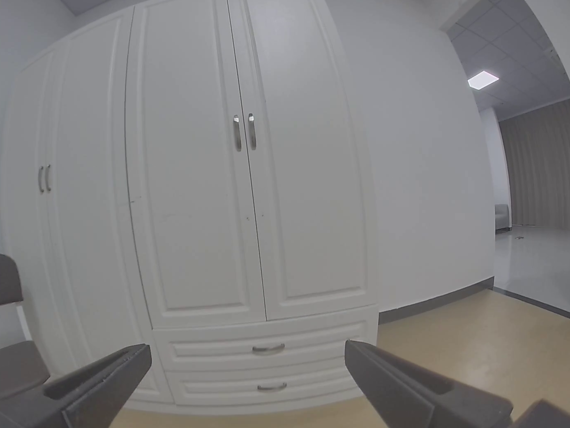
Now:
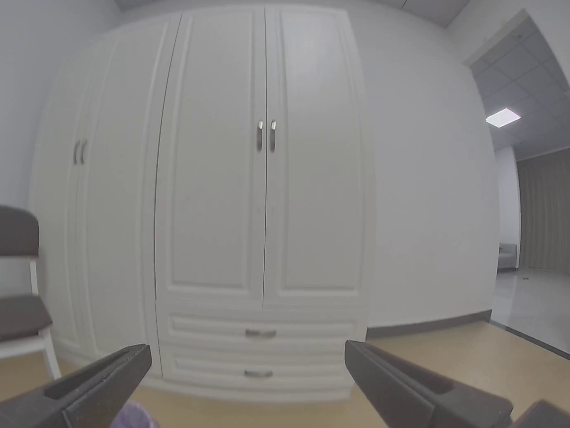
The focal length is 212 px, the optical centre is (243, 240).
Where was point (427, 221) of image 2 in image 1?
[423, 196]
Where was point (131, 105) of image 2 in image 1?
[90, 119]
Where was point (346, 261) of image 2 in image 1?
[350, 260]
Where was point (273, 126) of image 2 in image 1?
[251, 120]
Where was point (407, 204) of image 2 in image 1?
[400, 182]
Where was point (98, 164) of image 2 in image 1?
[65, 191]
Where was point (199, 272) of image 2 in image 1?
[193, 294]
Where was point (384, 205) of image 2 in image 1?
[377, 186]
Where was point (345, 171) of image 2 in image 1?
[338, 161]
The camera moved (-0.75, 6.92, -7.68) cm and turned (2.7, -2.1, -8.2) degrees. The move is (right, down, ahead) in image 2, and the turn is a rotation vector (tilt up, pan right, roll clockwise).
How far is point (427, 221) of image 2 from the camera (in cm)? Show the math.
Match in image 1: (423, 196)
Lens distortion: too large to triangulate
Depth ≈ 116.0 cm
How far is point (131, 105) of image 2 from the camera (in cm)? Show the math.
Match in image 1: (90, 119)
Lens distortion: too large to triangulate
Depth ≈ 73.1 cm
